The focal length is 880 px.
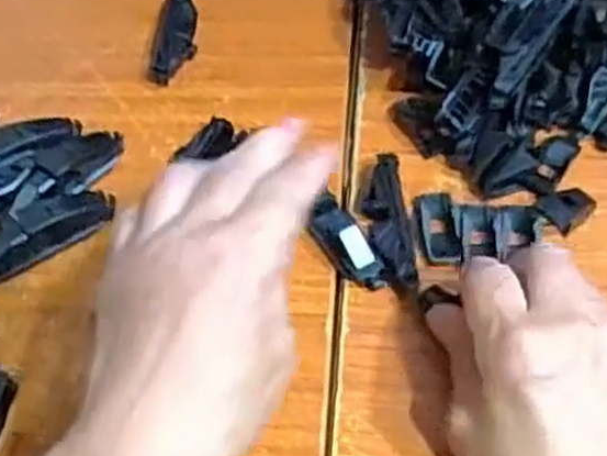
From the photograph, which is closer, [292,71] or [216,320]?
[216,320]

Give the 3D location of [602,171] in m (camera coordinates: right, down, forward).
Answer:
(0.155, -0.029, 0.455)

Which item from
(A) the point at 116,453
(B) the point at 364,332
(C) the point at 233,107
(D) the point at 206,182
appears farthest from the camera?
(C) the point at 233,107

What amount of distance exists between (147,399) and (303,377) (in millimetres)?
106

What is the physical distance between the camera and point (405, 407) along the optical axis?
37.8 centimetres

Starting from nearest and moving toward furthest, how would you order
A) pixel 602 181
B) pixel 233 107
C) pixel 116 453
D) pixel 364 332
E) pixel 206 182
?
pixel 116 453 < pixel 206 182 < pixel 364 332 < pixel 602 181 < pixel 233 107

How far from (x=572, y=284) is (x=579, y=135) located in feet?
0.463

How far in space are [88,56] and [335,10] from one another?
0.517 ft

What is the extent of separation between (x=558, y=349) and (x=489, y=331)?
0.027 meters

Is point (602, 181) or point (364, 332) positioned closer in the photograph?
point (364, 332)

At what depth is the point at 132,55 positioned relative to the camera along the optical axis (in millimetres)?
544

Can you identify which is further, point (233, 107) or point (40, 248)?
point (233, 107)

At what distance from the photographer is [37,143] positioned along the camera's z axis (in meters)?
0.468

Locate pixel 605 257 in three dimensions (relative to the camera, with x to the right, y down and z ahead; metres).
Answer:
(0.147, 0.014, 0.427)

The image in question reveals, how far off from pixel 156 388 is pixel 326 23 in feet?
1.008

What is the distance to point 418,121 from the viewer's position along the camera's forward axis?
475 mm

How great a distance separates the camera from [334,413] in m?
0.379

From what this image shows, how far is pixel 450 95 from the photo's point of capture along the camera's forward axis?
0.457m

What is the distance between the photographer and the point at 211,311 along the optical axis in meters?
0.310

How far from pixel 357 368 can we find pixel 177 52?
22.5cm

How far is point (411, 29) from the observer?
477 mm

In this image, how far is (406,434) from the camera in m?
0.370

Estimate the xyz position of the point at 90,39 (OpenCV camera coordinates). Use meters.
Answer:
(-0.136, -0.121, 0.564)
